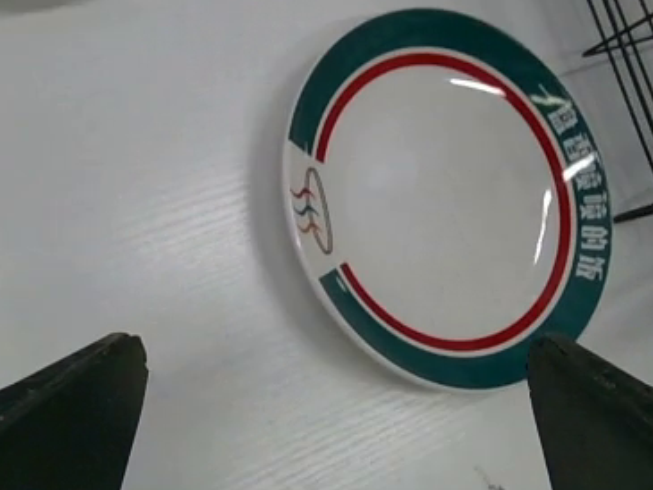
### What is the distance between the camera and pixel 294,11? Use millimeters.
351 millimeters

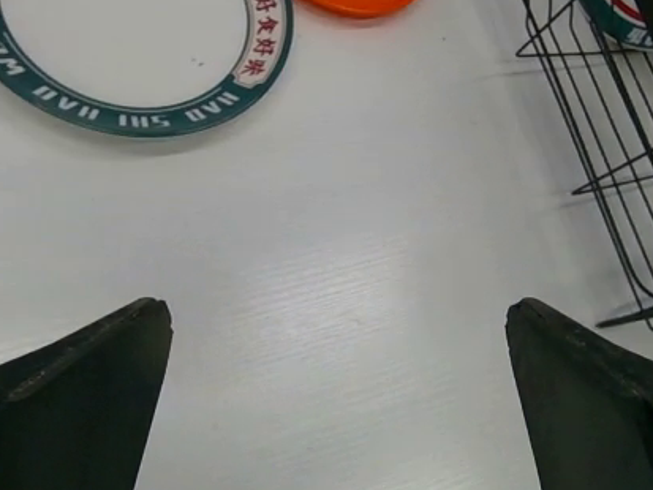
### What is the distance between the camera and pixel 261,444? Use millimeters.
346 millimeters

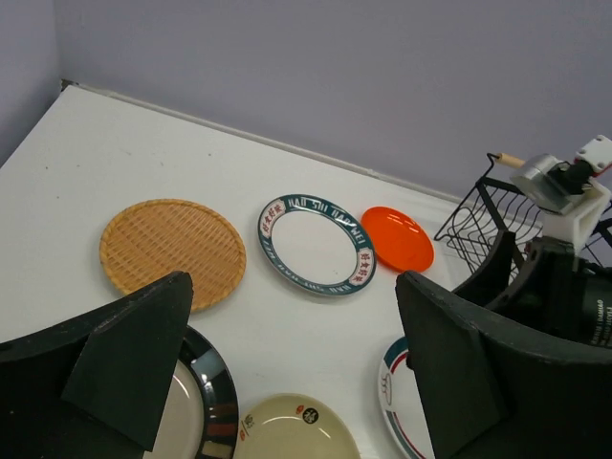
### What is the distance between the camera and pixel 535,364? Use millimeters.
61 millimeters

